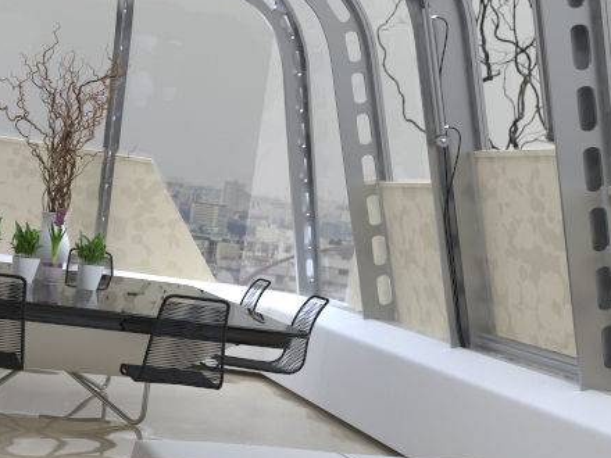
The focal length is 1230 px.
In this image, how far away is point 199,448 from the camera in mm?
2488

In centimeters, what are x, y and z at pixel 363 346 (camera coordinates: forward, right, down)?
(823, 39, 79)

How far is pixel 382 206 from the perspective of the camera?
29.5 ft

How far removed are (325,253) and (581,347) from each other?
15.5 ft

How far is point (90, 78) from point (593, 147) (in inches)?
214

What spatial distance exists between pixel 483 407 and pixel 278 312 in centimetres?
386

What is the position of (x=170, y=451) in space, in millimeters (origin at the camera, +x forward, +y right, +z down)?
(2435, -269, 444)

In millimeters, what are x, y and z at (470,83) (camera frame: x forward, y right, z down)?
(7397, 984, -865)

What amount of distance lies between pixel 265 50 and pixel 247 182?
115 centimetres

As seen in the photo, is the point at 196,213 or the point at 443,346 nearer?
the point at 443,346

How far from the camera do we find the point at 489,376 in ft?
21.9

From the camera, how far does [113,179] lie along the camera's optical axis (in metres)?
10.6

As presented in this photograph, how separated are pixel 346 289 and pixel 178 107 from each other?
6.88 ft

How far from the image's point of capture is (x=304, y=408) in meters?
9.06

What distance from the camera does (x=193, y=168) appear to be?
1063cm

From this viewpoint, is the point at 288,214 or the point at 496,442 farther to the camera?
the point at 288,214

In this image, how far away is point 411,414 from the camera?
7.33 meters

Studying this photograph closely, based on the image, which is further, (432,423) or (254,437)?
(254,437)

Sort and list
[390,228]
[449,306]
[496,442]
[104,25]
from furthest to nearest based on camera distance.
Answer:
[104,25]
[390,228]
[449,306]
[496,442]

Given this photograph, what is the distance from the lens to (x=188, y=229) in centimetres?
1072

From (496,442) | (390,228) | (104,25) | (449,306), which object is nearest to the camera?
(496,442)

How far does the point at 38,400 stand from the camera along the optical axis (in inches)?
306

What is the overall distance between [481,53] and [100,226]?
4.37 m
